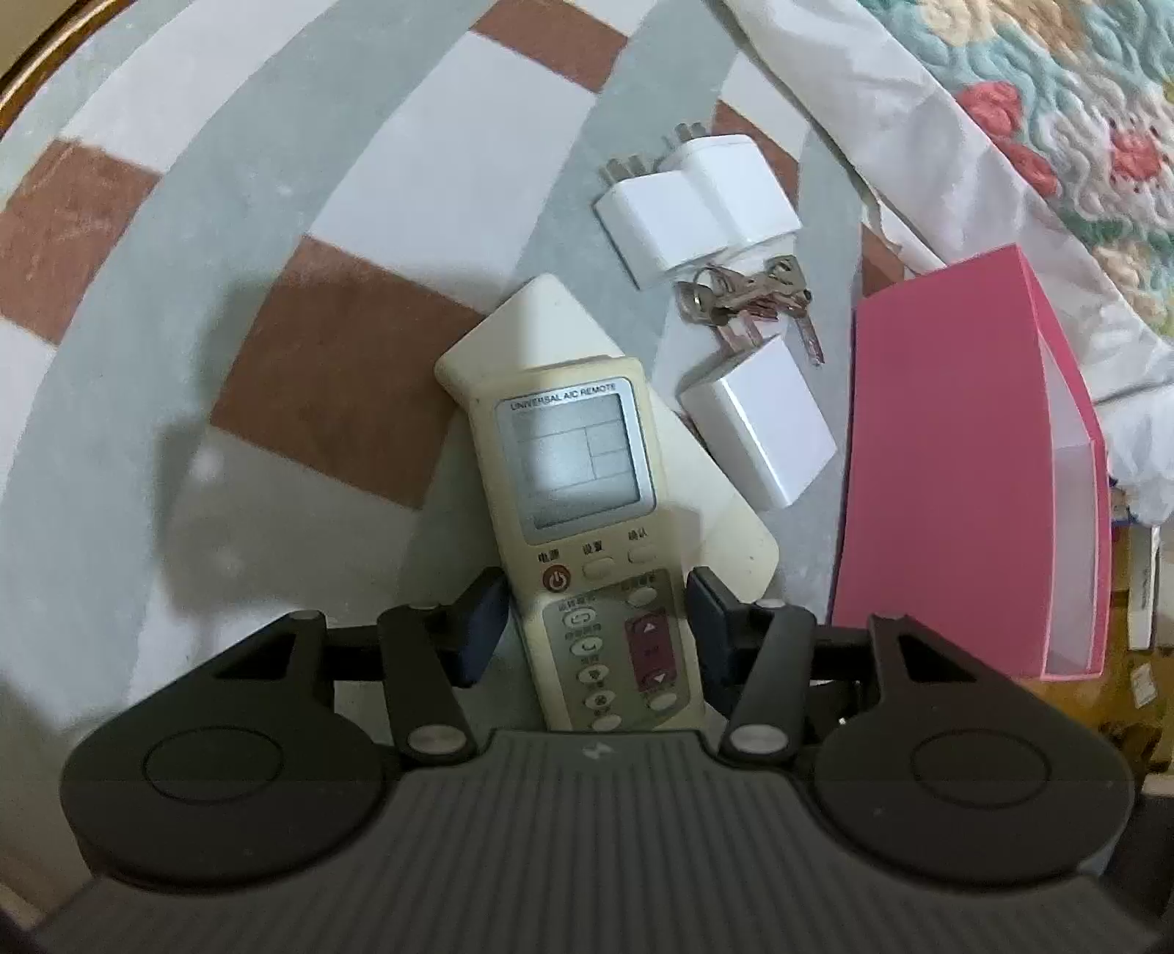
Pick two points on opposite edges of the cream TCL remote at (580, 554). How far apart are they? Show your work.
True span ~ 4.8 cm
Edges: (506, 570), (675, 536)
Span in the image = sqrt((675 - 506)**2 + (570 - 536)**2) = 172 px
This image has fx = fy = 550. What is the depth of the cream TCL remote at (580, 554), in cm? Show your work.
Depth = focal length * true span / span in the image = 550 * 4.8 / 172 = 15.3 cm
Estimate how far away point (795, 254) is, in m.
0.272
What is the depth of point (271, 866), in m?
0.036
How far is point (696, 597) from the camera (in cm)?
13.5
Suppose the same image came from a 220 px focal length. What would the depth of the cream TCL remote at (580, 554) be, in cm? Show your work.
Depth = focal length * true span / span in the image = 220 * 4.8 / 172 = 6.1 cm
